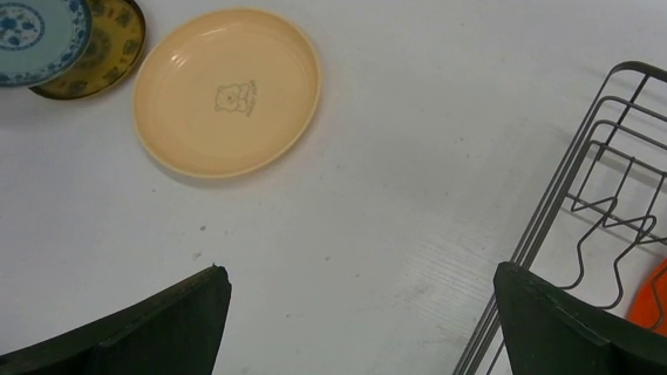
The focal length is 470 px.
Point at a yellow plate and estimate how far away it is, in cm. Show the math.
Location: (227, 90)
Edges: (135, 93), (319, 93)
Span in the image = 319 − 135 = 184 px
Real span ≈ 19.4 cm
Depth = focal length × real span ÷ span in the image = 470 × 19.4 ÷ 184 = 49.6 cm
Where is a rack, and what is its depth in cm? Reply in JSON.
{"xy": [654, 163], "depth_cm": 43.9}
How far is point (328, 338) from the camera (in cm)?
41.3
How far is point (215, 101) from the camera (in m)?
0.49
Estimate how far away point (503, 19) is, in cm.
49.9
